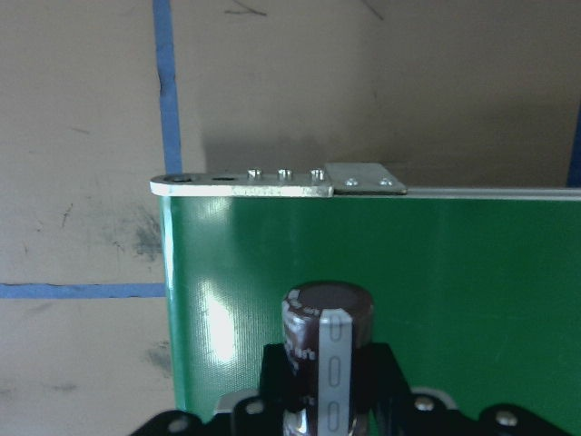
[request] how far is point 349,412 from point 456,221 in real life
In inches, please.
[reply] 3.9 inches.
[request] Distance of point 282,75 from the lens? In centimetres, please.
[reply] 24.0 centimetres.
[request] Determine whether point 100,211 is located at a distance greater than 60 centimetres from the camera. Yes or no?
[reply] No.
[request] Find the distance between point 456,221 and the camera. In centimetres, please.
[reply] 19.2 centimetres.
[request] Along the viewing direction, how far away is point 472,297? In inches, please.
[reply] 8.0 inches.
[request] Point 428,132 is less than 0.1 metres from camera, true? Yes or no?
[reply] No.
